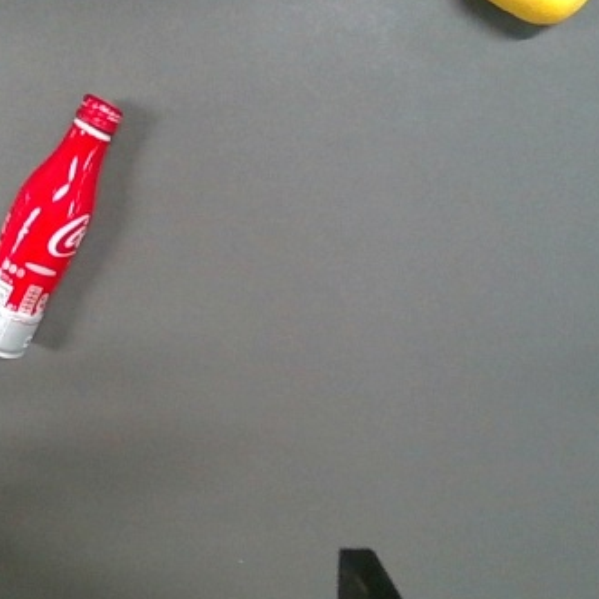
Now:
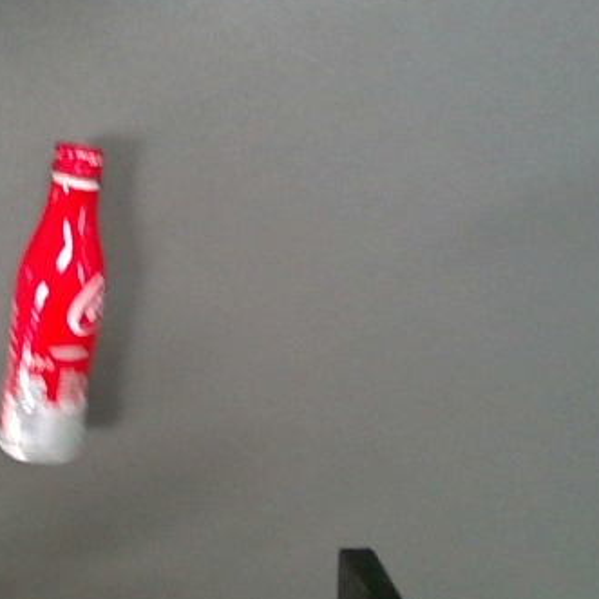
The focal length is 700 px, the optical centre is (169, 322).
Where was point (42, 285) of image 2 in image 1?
[36, 207]
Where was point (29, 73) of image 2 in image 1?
[83, 29]
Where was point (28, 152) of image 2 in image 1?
[61, 94]
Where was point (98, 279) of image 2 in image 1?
[84, 216]
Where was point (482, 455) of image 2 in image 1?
[357, 472]
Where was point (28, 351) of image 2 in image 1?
[7, 259]
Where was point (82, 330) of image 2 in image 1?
[57, 253]
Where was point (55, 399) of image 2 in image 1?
[16, 303]
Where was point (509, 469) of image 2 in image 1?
[376, 491]
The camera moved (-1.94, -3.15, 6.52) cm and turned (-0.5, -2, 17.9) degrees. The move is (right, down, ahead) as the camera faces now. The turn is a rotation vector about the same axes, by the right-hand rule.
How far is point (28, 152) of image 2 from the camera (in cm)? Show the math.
In image 1: (61, 94)
Lens distortion: small
Without the rotation = (61, 94) rotated by (0.5, 2, -17.9) degrees = (20, 129)
Parallax in y = 129 − 152 = -23 px
Pixels from centre = 129 − 322 = -193 px
Depth = (focal length × move down − pixels from centre × move ahead) ÷ parallax = (700 × (-3.15) − (-193) × 6.52) ÷ (-23) = (-2205 − (-1258.36)) ÷ (-23) = -946.64 ÷ (-23) = 41.2 cm
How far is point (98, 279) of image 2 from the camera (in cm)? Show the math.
In image 1: (84, 216)
Lens distortion: small
Without the rotation = (84, 216) rotated by (0.5, 2, -17.9) degrees = (79, 238)
Parallax in y = 238 − 279 = -41 px
Pixels from centre = 238 − 322 = -84 px
Depth = (focal length × move down − pixels from centre × move ahead) ÷ parallax = (700 × (-3.15) − (-84) × 6.52) ÷ (-41) = (-2205 − (-547.68)) ÷ (-41) = -1657.32 ÷ (-41) = 40.4 cm
